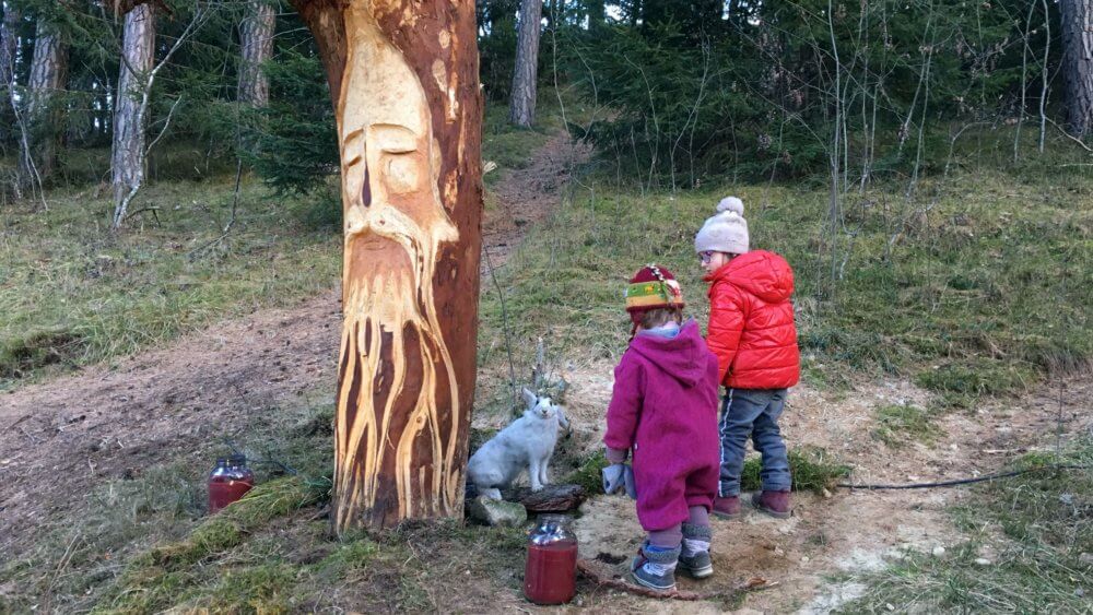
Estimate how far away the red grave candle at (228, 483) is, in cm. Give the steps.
Edge pixels: (227, 455), (227, 506)
Actual size ≈ 26.8 cm
Apparent size = 506 - 455 = 51 px
Focal length ≈ 830 px
Depth = focal length · actual size / apparent size = 830 · 26.8 / 51 = 436.2 cm
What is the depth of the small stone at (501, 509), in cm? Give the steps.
Edge pixels: (467, 506), (527, 518)
Actual size ≈ 31.1 cm
Apparent size = √((527 - 467)² + (518 - 506)²) = 61 px
Depth = focal length · actual size / apparent size = 830 · 31.1 / 61 = 423.2 cm
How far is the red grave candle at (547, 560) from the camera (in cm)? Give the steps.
Edge pixels: (554, 514), (548, 605)
Actual size ≈ 37.3 cm
Apparent size = √((554 - 548)² + (605 - 514)²) = 91 px
Depth = focal length · actual size / apparent size = 830 · 37.3 / 91 = 340.2 cm
